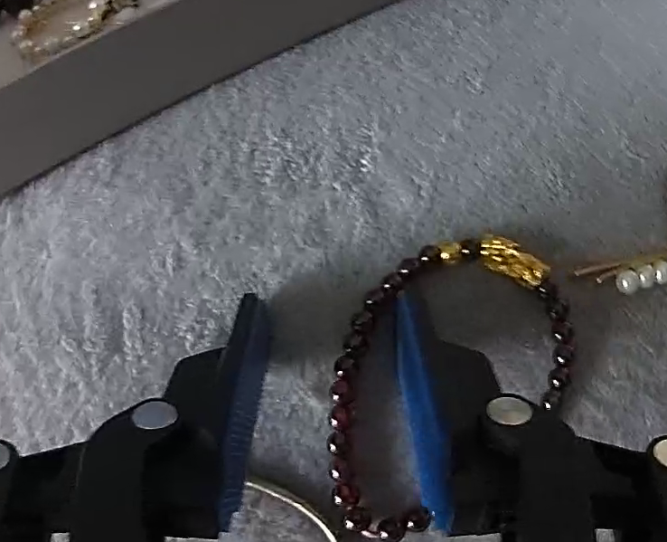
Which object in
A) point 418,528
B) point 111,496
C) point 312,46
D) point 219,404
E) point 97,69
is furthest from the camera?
point 312,46

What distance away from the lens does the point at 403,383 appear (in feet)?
0.368

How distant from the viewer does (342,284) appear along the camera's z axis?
13.3cm

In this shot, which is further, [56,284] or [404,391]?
[56,284]

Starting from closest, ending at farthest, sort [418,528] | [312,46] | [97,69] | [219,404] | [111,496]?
[111,496], [219,404], [418,528], [97,69], [312,46]

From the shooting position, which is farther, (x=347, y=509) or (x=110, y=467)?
(x=347, y=509)

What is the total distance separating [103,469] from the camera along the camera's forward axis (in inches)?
2.68

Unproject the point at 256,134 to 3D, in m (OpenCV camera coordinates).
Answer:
(-0.022, -0.038, 0.152)

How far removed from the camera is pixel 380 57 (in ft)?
0.535

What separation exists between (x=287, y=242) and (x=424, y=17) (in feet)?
0.308

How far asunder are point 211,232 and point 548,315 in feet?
0.282

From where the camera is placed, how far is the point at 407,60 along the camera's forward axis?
0.162 metres

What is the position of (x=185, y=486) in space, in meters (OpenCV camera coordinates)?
(-0.020, 0.030, 0.072)

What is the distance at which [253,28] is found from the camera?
0.483ft

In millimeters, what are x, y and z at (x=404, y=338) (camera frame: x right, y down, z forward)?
(14, 14, 114)

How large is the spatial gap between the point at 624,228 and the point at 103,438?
132 mm

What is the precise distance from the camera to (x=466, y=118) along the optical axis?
0.152 meters

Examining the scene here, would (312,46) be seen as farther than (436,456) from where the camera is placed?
Yes

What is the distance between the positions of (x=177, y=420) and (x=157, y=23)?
99mm

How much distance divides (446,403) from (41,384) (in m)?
0.096

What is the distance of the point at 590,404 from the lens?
4.61 inches

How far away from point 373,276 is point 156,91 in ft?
0.262

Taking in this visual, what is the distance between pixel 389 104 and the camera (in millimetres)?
155
